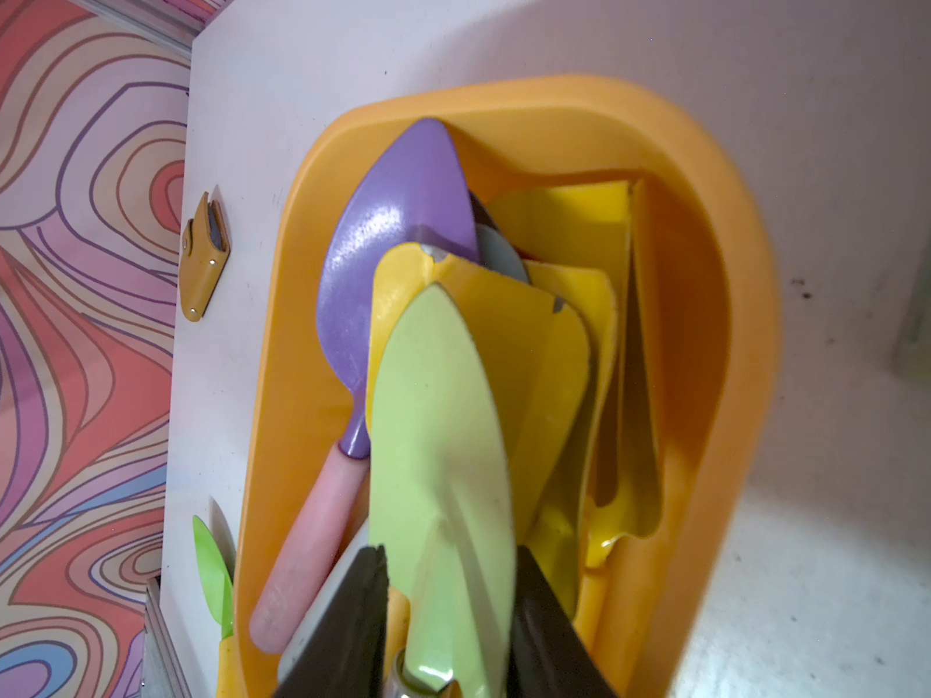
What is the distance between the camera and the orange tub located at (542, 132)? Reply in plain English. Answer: About 89 mm from the camera.
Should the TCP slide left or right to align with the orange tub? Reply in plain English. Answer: That's right.
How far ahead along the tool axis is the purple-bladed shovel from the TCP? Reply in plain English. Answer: Estimated 61 mm.
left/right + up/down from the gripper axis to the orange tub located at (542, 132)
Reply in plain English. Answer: Shift 20 mm right and 89 mm up.
